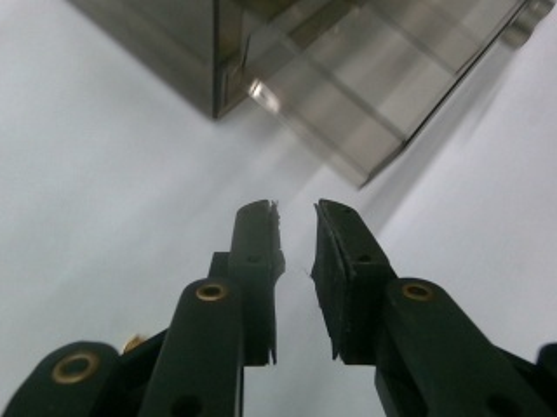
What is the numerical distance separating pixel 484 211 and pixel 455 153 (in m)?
0.032

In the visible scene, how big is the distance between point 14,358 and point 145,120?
109mm

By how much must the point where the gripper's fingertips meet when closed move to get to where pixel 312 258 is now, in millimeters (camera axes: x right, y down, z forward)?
(11, 14, 48)

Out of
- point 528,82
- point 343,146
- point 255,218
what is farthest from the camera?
point 528,82

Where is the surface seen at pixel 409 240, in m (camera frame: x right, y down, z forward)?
(0.059, 0.015, 0.174)

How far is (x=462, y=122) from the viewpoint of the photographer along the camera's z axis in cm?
20.6

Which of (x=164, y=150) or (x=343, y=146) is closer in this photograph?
(x=343, y=146)

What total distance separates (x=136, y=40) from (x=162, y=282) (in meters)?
0.111

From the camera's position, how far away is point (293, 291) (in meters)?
0.155

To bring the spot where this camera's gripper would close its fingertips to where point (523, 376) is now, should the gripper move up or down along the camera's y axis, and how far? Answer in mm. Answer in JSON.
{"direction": "down", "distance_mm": 19}

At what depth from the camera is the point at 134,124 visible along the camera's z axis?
0.170 metres

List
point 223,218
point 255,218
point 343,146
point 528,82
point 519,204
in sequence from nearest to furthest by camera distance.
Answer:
point 255,218 < point 343,146 < point 223,218 < point 519,204 < point 528,82

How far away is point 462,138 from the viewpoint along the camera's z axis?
0.201 meters

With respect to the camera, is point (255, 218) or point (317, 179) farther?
point (317, 179)

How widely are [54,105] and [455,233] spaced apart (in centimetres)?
19.4

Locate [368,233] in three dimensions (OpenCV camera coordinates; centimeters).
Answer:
(2.0, 0.6, 8.8)

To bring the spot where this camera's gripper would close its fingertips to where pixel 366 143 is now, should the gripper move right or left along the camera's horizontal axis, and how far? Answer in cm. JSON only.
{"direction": "right", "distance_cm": 2.6}

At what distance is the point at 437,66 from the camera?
21.7 cm

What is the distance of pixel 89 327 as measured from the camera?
13.6 cm

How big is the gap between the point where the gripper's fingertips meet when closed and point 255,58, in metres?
0.069

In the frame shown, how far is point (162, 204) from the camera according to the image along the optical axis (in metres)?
0.159

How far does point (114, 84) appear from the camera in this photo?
0.176 m

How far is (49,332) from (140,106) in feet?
0.340

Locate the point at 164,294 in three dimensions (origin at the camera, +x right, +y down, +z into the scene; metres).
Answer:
(-0.045, 0.034, 0.146)

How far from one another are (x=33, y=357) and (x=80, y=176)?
72 mm

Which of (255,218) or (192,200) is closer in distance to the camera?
(255,218)

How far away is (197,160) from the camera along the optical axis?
169 mm
